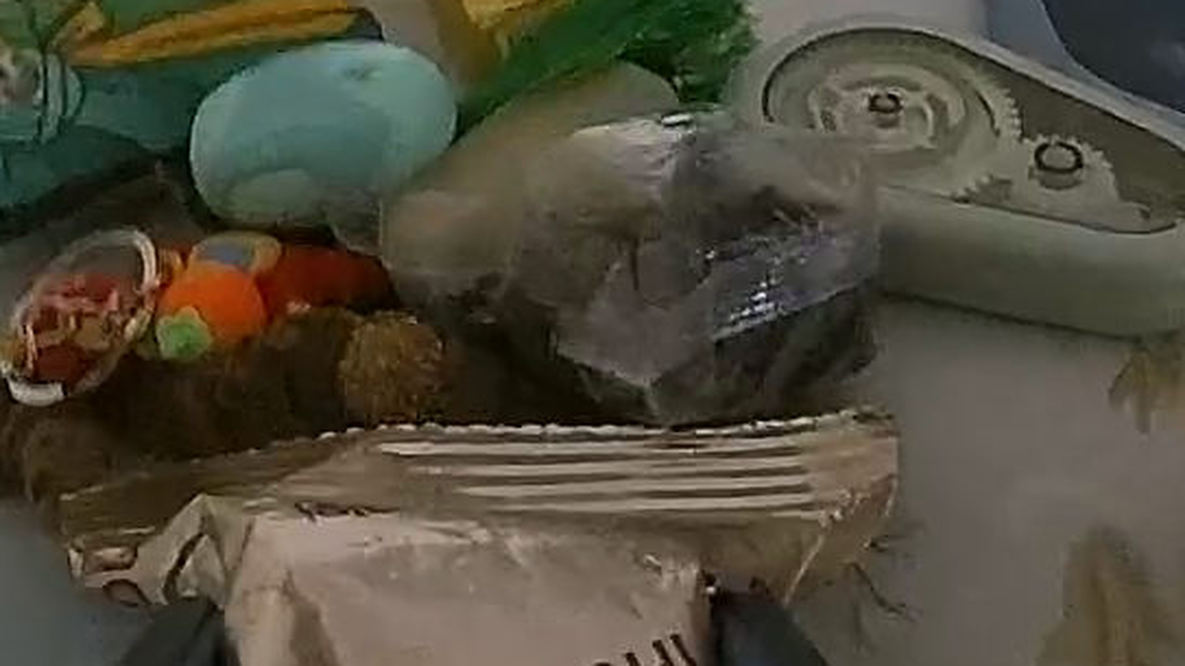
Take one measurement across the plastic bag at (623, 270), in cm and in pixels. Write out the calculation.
Real span ≈ 6.7 cm
Opposite edges: (396, 270), (876, 270)
Span in the image = 876 - 396 = 480 px
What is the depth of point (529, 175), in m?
0.235
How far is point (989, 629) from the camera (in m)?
0.191
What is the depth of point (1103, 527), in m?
0.199
